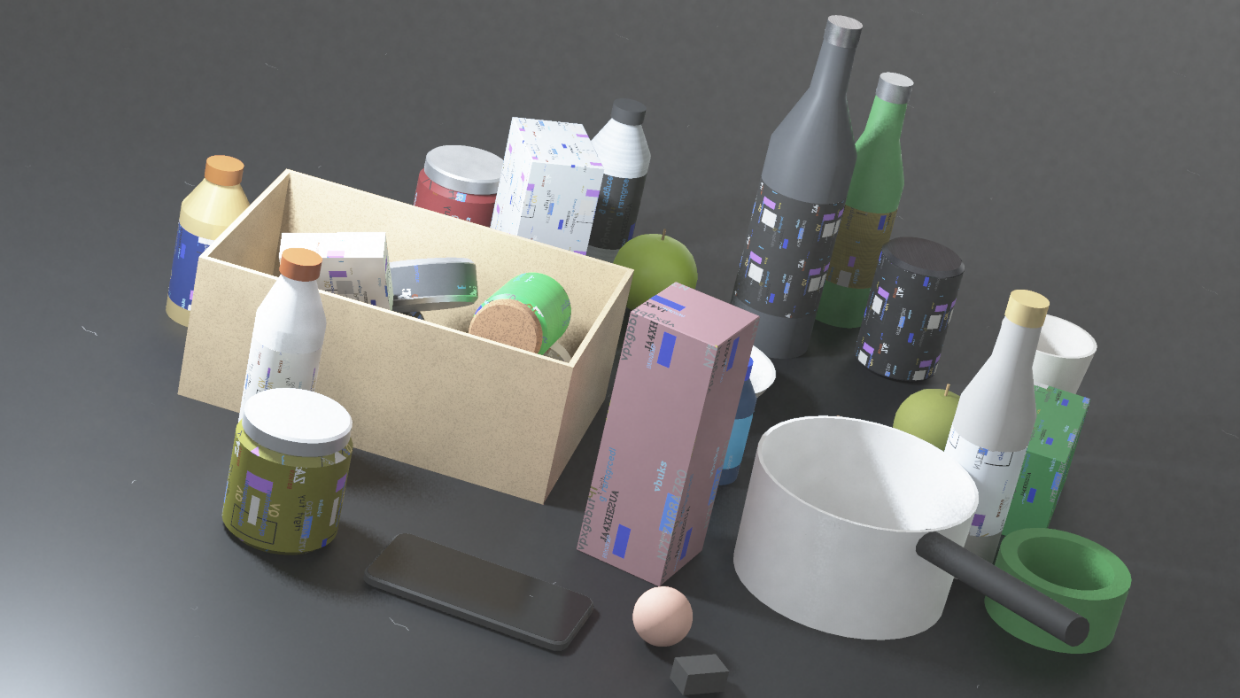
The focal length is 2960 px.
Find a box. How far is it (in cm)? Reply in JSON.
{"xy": [667, 432], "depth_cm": 214.5}
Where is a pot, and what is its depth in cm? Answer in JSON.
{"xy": [864, 561], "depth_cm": 215.2}
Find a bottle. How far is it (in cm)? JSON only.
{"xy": [619, 179], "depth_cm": 264.4}
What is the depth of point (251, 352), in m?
2.20
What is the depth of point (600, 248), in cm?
267.4
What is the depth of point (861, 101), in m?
3.19
